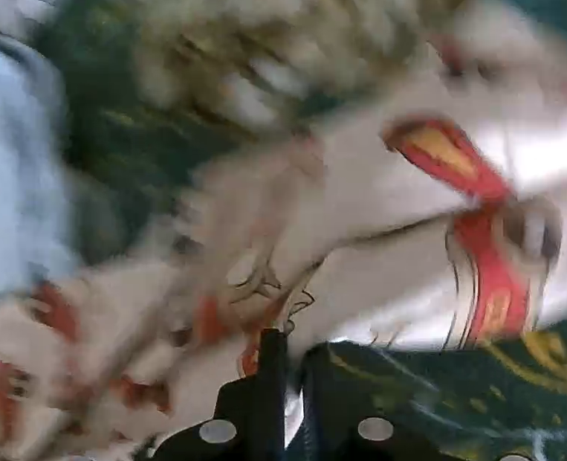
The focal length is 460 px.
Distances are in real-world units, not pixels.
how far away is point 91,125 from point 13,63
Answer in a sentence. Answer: Going straight from point 13,63 to point 91,125 covers 8.1 centimetres.
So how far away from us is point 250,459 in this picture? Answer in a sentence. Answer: Point 250,459 lies at roughly 7.7 centimetres from the camera.
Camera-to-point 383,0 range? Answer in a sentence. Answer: From the lens, point 383,0 is about 21.0 centimetres away.
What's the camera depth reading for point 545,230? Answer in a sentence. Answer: The photo places point 545,230 at a depth of 11.7 centimetres.
